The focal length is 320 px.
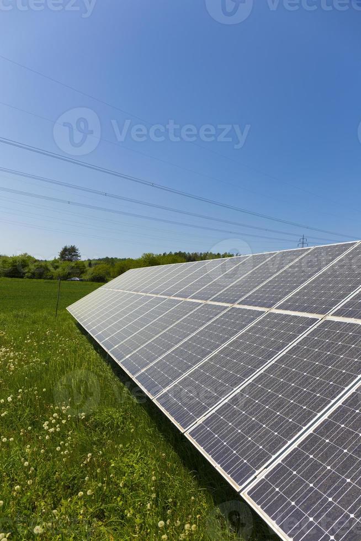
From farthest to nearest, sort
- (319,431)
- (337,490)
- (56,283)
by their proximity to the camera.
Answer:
1. (56,283)
2. (319,431)
3. (337,490)

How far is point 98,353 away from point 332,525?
1037 cm

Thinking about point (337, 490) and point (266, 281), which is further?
point (266, 281)

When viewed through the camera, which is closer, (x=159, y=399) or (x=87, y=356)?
(x=159, y=399)

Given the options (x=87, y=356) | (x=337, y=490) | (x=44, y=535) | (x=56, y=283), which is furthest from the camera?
(x=56, y=283)

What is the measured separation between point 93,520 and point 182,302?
5.65 metres

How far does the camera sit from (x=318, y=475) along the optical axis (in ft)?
9.53

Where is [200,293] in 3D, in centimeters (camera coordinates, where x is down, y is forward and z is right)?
(69, 944, 58)

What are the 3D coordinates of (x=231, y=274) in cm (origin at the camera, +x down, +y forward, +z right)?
(13, 1011, 162)

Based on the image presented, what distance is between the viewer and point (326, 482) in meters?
2.82

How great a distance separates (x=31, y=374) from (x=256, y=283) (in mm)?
6922

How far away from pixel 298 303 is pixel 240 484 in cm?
354

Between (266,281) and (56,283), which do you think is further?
(56,283)

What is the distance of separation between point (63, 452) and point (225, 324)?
3.75 m

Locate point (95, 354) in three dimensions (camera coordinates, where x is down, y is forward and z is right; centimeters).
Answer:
(302, 1153, -306)

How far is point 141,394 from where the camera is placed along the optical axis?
7996mm

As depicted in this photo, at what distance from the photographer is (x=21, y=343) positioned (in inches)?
517

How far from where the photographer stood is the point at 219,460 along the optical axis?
3547 millimetres

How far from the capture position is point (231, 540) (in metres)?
3.73

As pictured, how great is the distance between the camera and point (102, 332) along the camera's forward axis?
10.4m

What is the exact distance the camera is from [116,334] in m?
9.41

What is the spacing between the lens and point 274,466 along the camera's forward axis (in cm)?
315

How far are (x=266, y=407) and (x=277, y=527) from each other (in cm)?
135
